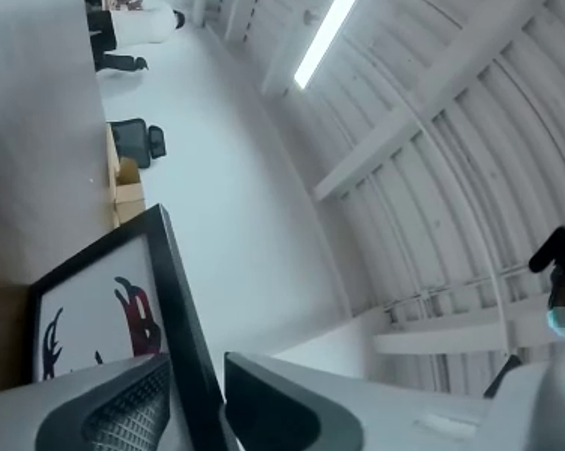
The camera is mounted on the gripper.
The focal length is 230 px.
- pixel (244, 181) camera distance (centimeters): 221.0
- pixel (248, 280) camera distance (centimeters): 183.2
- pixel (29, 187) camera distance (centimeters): 11.7
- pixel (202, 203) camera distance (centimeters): 189.2
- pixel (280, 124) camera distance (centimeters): 285.6
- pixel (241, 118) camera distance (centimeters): 259.9
